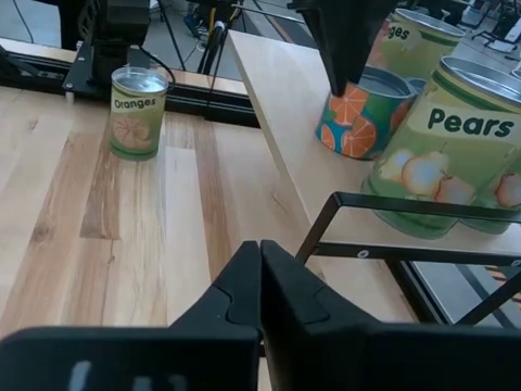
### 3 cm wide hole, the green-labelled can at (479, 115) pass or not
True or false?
false

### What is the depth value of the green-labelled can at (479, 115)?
approximately 18.4 cm

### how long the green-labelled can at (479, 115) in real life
approximately 9.0 cm

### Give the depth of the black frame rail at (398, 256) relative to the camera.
approximately 22.7 cm

